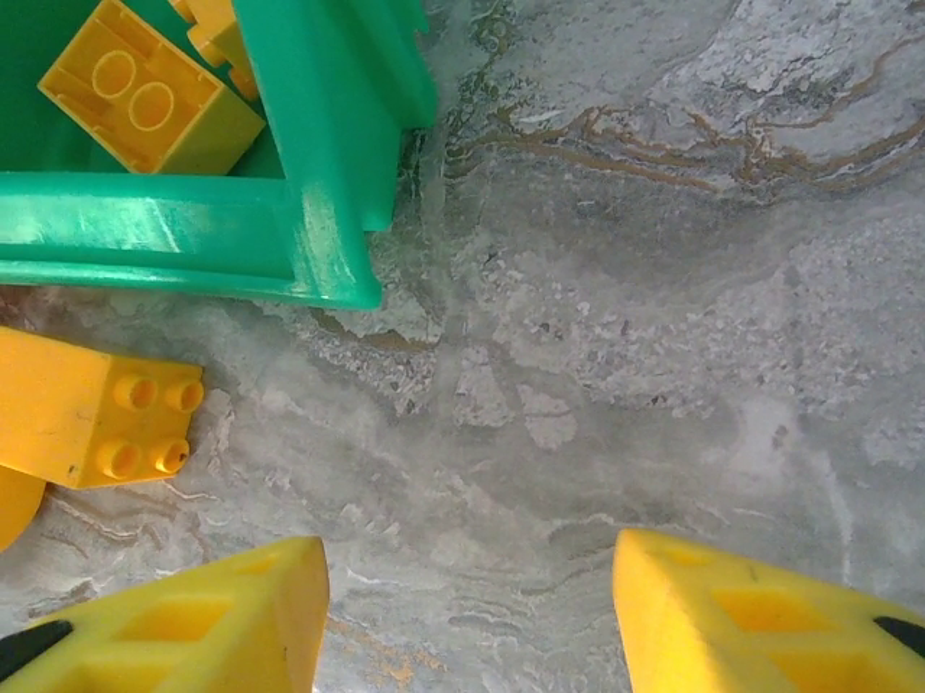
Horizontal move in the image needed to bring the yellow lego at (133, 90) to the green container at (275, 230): right.
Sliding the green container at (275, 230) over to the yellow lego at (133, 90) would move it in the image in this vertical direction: up.
